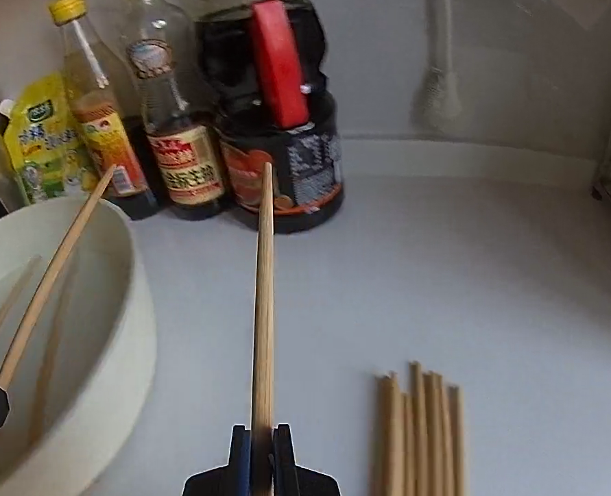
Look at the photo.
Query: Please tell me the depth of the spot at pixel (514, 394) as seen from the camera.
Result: 0.237 meters.
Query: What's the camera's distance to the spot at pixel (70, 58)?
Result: 0.312 meters.
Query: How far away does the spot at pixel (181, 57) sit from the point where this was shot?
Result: 0.308 meters.
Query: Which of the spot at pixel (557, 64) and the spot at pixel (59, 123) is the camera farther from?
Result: The spot at pixel (59, 123).
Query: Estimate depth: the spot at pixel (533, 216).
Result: 0.366 meters.
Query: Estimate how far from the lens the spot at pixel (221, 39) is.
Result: 0.273 meters.
